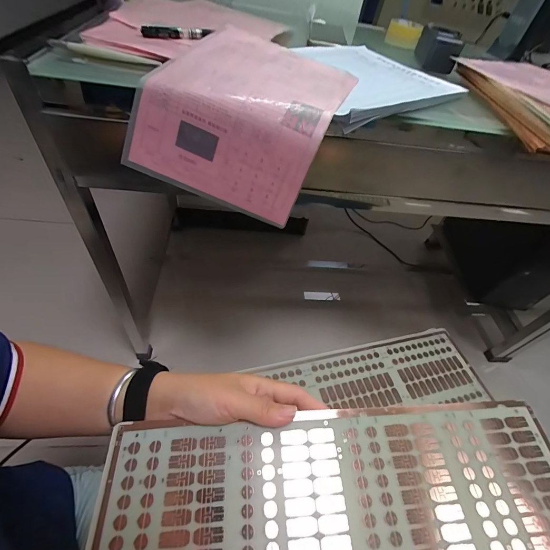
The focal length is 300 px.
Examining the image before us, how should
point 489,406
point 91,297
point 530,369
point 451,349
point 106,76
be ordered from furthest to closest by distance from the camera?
point 91,297
point 530,369
point 451,349
point 106,76
point 489,406

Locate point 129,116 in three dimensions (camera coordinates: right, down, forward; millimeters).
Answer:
(-179, -194, 365)

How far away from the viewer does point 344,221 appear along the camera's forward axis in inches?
50.81

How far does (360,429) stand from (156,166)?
36.9cm

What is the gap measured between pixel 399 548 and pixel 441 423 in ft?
0.332

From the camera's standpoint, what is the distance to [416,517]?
0.225 m

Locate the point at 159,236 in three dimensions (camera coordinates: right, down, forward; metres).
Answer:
(-0.345, -0.116, 0.889)

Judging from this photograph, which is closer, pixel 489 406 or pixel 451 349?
pixel 489 406

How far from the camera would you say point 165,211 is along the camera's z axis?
0.836 m

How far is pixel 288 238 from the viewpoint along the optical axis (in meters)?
1.304

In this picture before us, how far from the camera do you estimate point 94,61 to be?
361 millimetres

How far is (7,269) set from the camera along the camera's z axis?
131.0 cm

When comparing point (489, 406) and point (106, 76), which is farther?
point (106, 76)

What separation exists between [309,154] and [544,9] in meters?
0.742

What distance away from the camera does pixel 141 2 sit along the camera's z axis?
0.527 meters

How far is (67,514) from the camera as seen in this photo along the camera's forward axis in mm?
359

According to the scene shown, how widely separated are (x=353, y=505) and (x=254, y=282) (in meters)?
0.869

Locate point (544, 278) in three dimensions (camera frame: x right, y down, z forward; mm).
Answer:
(820, 12, 905)

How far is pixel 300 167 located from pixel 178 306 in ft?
2.597

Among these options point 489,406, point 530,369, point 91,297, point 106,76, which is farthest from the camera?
point 91,297

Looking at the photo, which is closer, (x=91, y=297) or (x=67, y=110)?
(x=67, y=110)

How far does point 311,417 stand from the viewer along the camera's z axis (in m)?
0.262

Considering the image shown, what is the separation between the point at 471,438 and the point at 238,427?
20.3 cm
